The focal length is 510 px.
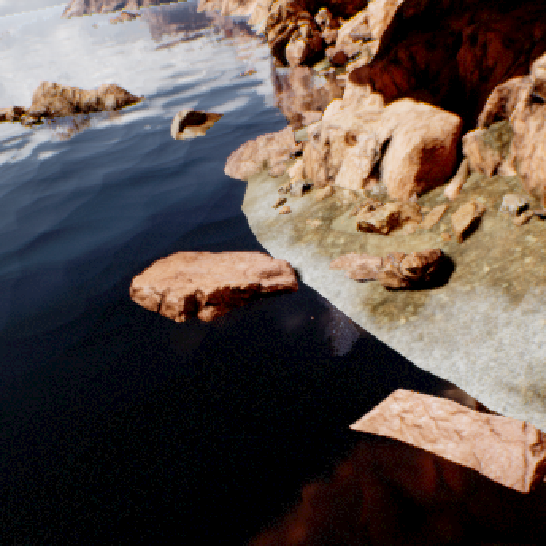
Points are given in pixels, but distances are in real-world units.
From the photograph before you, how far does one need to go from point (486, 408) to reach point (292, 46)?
41.4 meters

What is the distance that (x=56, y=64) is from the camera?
3128 inches

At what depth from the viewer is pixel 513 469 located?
29.8 feet

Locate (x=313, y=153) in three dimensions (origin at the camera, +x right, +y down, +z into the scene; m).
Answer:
(1.42, -4.27, 20.11)

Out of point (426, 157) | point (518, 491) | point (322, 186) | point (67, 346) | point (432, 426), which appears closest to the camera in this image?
point (518, 491)

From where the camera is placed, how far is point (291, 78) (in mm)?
43834

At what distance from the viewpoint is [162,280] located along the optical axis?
52.9ft

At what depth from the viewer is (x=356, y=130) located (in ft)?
61.9

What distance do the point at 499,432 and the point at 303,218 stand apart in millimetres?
10987

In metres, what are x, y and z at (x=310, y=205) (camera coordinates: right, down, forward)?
(1.29, -2.29, 19.34)

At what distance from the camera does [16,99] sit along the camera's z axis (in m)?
56.7

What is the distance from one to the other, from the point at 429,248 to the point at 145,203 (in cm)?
1398

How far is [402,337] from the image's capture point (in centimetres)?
1285

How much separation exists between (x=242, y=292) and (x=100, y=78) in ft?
175

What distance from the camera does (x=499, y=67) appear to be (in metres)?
15.7

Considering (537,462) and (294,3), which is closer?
(537,462)

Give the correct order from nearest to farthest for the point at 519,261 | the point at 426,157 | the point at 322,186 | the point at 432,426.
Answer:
the point at 432,426 → the point at 519,261 → the point at 426,157 → the point at 322,186

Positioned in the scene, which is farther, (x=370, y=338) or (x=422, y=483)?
(x=370, y=338)

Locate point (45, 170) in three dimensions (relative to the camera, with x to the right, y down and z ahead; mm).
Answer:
(-13740, -5935, 30894)

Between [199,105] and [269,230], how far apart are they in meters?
24.3

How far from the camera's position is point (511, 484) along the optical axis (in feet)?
29.4

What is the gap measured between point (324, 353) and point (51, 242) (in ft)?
46.3

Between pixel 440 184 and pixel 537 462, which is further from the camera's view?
pixel 440 184
